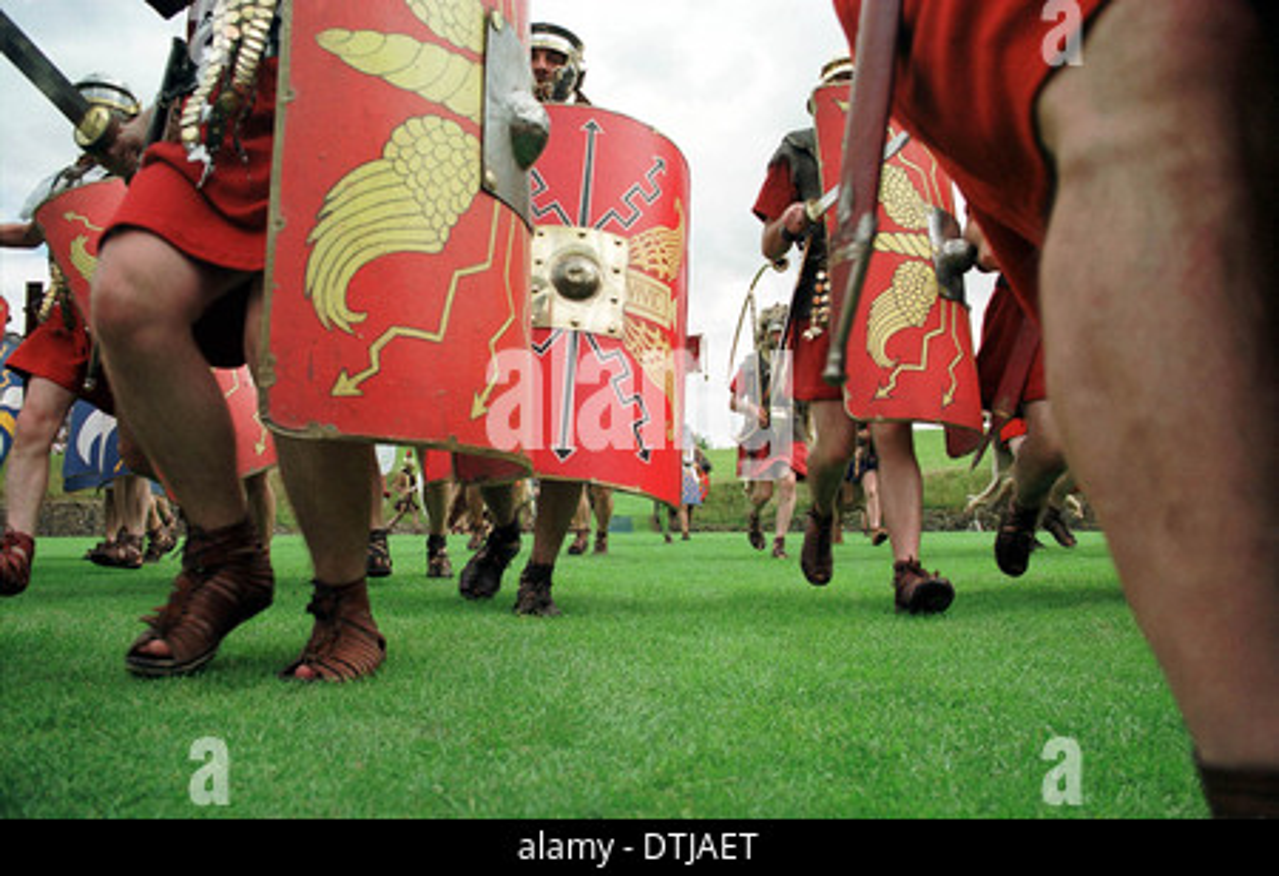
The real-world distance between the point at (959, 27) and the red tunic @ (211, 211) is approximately 1.2 m.
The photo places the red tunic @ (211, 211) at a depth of 1.7 m.
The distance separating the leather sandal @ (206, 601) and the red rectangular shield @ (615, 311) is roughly 1.2 m.
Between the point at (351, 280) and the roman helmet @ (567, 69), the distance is 1.5 m.
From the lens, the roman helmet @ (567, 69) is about 2.9 m away.
